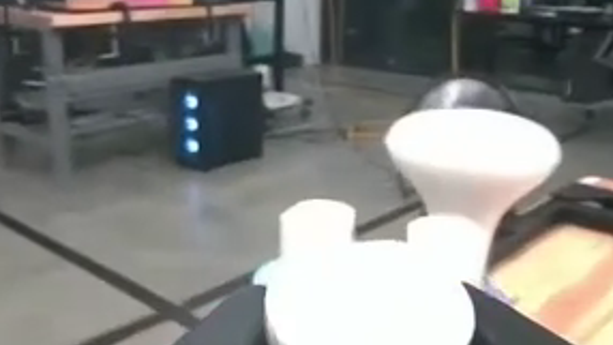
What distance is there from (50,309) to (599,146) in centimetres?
320.2

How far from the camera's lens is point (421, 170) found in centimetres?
36.2

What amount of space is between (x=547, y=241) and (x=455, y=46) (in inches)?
153.79

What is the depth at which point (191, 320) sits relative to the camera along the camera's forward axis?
221.6 cm

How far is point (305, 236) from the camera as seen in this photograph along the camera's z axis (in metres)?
0.259

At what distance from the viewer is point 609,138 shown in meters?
4.300

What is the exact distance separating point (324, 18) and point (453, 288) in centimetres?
517.7

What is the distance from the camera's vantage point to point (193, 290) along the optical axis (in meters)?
2.417

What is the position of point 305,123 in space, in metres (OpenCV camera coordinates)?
(-0.007, -0.316, 4.504)

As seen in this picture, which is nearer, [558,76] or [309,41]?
[558,76]

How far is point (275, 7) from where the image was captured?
4.542 m

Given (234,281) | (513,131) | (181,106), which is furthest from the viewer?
(181,106)

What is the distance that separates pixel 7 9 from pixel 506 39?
9.349 feet

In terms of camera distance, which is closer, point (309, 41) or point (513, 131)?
point (513, 131)

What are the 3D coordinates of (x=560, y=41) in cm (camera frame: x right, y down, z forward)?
(149.5, -76.8, 411.7)

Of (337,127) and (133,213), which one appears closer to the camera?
(133,213)

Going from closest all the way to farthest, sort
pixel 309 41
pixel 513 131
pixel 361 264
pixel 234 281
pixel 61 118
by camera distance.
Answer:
pixel 361 264
pixel 513 131
pixel 234 281
pixel 61 118
pixel 309 41

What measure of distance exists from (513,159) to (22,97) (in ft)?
12.195

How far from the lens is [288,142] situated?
169.00 inches

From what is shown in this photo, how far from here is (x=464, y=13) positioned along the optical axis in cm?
417.4

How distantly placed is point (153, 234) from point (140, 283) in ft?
1.519

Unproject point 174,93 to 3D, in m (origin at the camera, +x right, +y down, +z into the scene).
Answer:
(-0.691, -0.414, 3.651)

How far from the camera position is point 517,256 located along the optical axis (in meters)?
0.641
